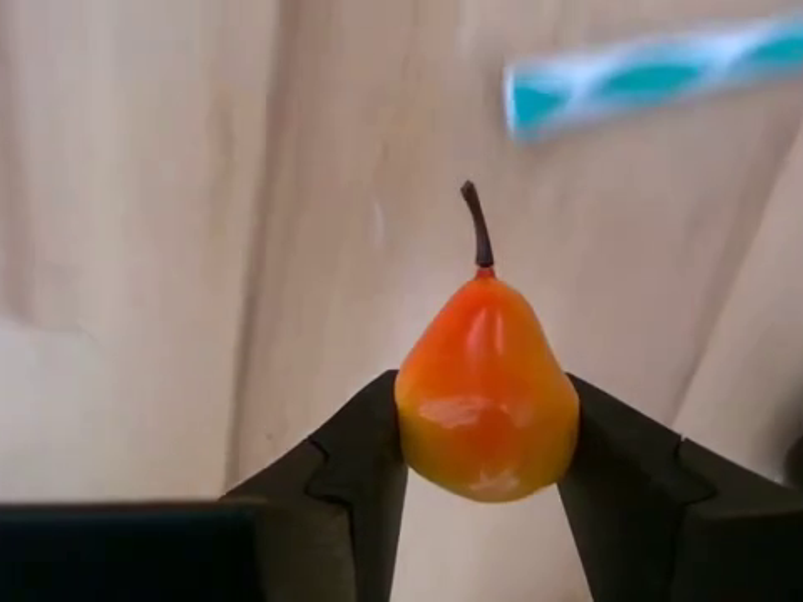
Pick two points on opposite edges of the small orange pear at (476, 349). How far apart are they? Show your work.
True size: about 2.5 cm
Edge pixels: (395, 390), (537, 319)
Apparent size = sqrt((537 - 395)^2 + (390 - 319)^2) = 159 px
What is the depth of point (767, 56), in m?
0.13
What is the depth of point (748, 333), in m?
0.16
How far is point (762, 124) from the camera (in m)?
0.14
